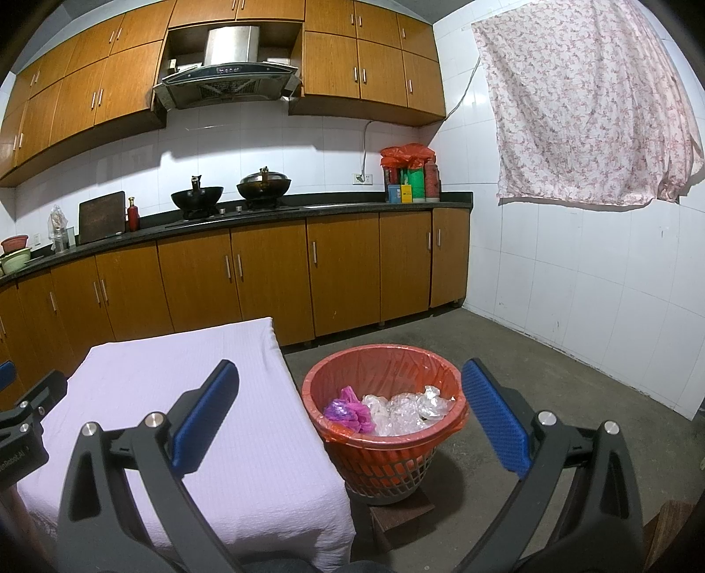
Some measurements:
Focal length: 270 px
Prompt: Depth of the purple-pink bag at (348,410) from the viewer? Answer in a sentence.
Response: The depth is 40cm.

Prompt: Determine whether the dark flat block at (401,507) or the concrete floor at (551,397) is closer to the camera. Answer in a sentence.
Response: Pretty sure it's the dark flat block.

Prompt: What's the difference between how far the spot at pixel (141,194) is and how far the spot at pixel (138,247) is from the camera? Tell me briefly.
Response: 34cm.

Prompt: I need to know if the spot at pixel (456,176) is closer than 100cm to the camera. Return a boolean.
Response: false

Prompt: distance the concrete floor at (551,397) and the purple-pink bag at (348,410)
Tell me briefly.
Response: 107cm

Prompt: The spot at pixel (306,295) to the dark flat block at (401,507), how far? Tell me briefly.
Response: approx 113cm

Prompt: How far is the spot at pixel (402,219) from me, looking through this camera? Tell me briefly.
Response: Around 153cm.

